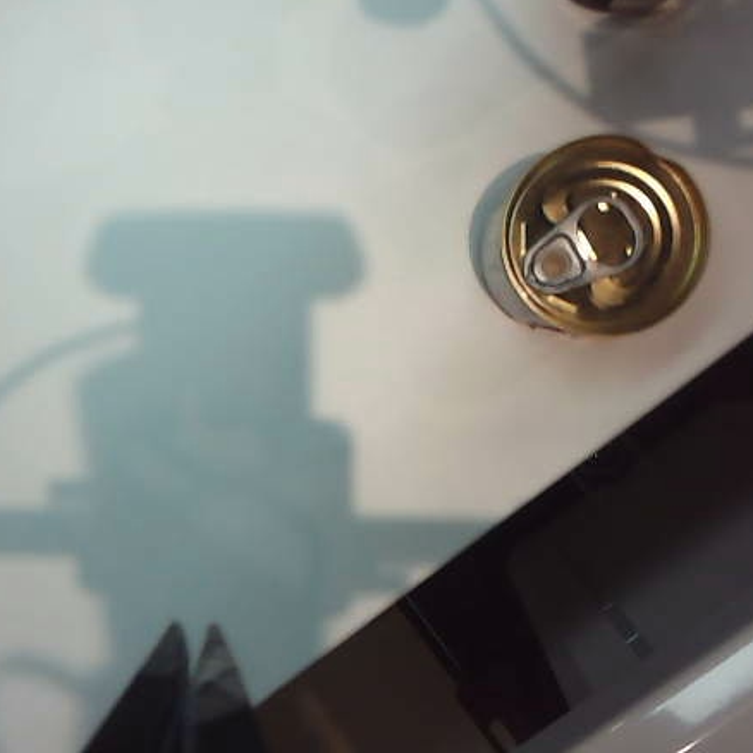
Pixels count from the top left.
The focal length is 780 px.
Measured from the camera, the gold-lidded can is 21 cm away.
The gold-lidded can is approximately 7 cm in width.
